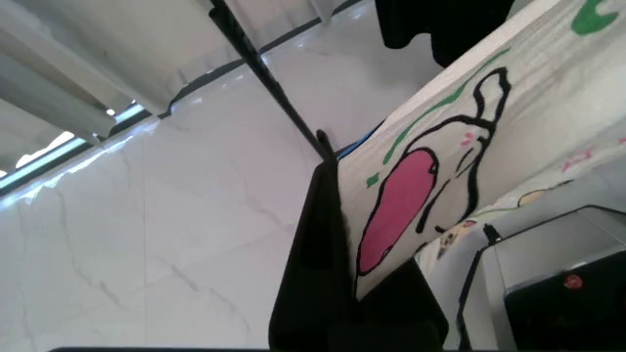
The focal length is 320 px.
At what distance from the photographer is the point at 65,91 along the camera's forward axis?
1408mm

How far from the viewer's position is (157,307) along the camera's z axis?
121.6 cm

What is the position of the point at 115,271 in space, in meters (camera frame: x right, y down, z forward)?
(-0.843, 0.403, 1.350)

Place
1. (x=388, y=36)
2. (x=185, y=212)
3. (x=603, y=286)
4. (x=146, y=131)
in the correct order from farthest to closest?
(x=146, y=131) > (x=185, y=212) > (x=388, y=36) > (x=603, y=286)

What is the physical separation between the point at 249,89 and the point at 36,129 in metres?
1.132

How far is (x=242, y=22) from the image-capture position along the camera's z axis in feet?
4.621

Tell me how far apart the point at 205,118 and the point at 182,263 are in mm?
686

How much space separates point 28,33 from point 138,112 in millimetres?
538

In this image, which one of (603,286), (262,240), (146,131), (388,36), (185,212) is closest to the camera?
(603,286)

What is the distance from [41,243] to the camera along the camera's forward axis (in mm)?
1561

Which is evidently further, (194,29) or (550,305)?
(194,29)

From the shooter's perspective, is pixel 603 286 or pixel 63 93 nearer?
pixel 603 286

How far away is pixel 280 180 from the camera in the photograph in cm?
125.7

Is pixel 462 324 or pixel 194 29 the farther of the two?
pixel 194 29

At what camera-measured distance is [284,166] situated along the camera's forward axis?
4.188ft

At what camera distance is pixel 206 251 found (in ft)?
4.070

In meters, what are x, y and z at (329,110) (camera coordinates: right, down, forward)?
(0.074, -0.281, 1.307)

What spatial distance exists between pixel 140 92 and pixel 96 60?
218 millimetres

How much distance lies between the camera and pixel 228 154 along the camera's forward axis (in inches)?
54.99

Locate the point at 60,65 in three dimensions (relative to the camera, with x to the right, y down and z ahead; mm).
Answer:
(-1046, -472, 1296)

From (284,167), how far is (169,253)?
0.592m

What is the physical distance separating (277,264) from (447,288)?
1.832 ft

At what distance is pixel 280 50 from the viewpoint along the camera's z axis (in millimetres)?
1527
